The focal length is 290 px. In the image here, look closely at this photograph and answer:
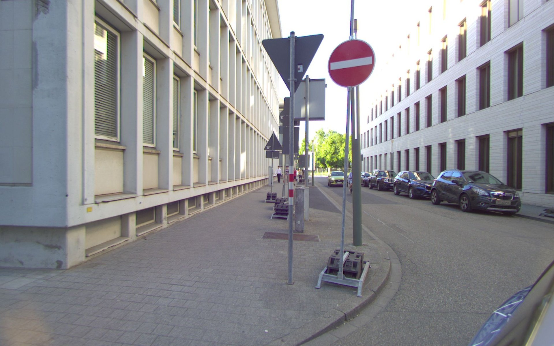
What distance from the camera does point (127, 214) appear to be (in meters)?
5.38

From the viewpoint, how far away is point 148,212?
6432 mm

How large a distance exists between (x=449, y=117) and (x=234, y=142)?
53.5 ft

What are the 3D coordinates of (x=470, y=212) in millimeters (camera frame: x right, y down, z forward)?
(7238, 1506, 10529)

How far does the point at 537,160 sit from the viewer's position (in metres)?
13.1

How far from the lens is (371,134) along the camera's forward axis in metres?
43.8

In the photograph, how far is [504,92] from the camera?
15199mm

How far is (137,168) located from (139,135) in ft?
2.84

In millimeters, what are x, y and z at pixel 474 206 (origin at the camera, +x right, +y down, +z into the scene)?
(7625, 1353, 10832)

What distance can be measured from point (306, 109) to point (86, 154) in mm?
6301

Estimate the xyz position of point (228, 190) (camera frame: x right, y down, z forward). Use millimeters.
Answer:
(-2059, 929, 13111)

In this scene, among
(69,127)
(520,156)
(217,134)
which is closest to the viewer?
(69,127)

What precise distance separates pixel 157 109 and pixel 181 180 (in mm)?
2096

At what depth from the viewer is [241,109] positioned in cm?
1459

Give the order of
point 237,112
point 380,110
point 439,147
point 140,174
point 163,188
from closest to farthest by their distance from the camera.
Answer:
point 140,174
point 163,188
point 237,112
point 439,147
point 380,110

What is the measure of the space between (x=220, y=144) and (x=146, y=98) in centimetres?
561

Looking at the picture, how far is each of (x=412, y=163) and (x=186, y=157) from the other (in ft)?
83.6

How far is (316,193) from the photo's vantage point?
1900 cm

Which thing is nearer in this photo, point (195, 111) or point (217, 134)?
point (195, 111)

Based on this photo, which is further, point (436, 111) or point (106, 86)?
point (436, 111)

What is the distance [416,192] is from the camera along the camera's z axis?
16.0 meters

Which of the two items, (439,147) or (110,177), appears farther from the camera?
(439,147)

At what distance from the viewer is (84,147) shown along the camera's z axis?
408 cm
